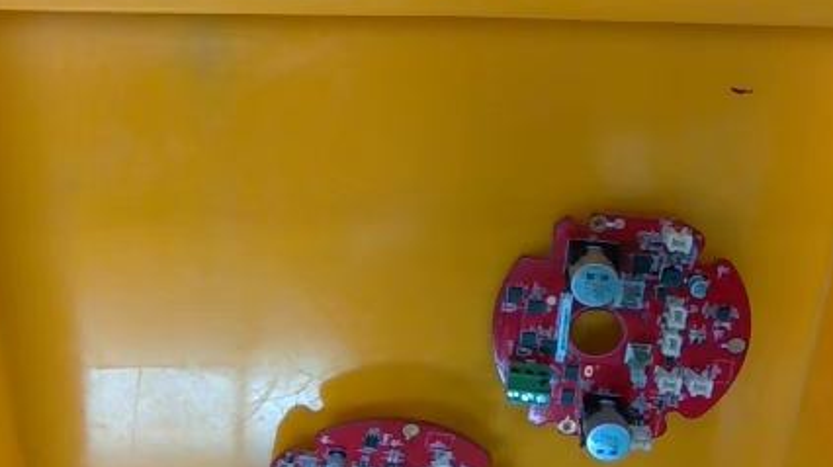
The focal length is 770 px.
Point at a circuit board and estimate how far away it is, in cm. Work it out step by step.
Location: (669, 329)
Opposite edges: (500, 296), (743, 357)
Apparent size = √((743 - 500)² + (357 - 296)²) = 251 px
Actual size ≈ 9.0 cm
Distance = focal length × actual size / apparent size = 770 × 9.0 / 251 = 27.6 cm
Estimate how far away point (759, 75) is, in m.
0.258
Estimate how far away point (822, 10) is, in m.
0.185
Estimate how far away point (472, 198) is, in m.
0.265
